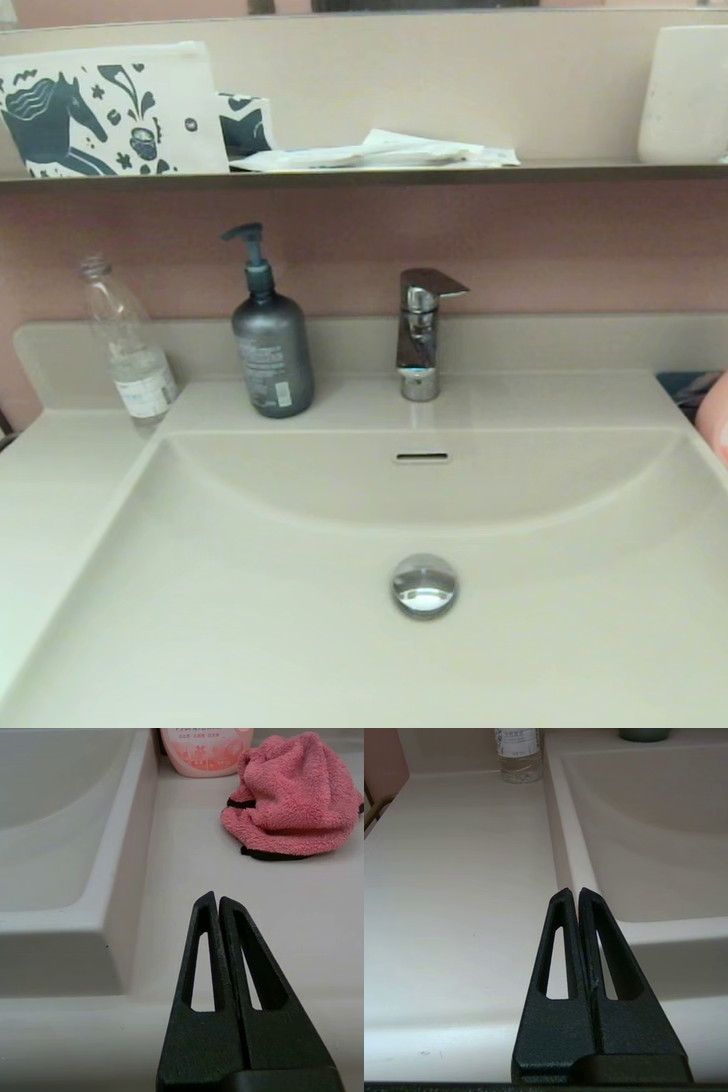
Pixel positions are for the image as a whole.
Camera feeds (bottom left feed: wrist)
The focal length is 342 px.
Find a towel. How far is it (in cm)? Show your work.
Pixel: (292, 794)
Edges: (232, 835), (346, 766)
Apparent size = √((346 − 232)² + (835 − 766)²) = 133 px
Physical size ≈ 11.9 cm
Depth = focal length × physical size ÷ apparent size = 342 × 11.9 ÷ 133 = 30.6 cm
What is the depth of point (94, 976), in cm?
19.9
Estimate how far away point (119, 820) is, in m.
0.252
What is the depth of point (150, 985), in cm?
21.6
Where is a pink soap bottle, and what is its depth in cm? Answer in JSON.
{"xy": [205, 749], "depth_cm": 39.5}
